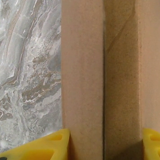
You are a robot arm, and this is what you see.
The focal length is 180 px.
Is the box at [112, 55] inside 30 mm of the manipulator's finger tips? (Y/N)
N
